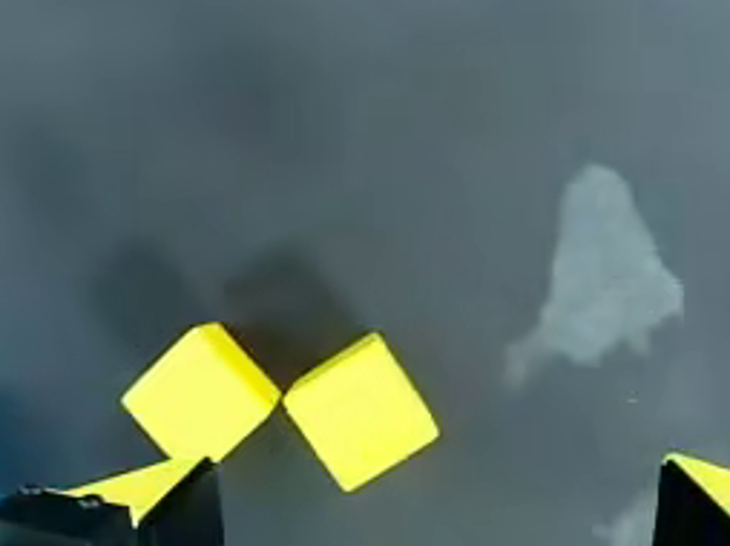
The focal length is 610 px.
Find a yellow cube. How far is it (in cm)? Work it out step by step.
Location: (360, 415)
Edges: (311, 447), (409, 381)
Size in pixels = √((409 - 311)² + (447 - 381)²) = 118 px
True size ≈ 3.1 cm
Distance = focal length × true size / size in pixels = 610 × 3.1 / 118 = 16.0 cm
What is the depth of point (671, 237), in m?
0.20
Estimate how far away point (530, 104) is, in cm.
19.3
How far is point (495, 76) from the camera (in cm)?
19.2
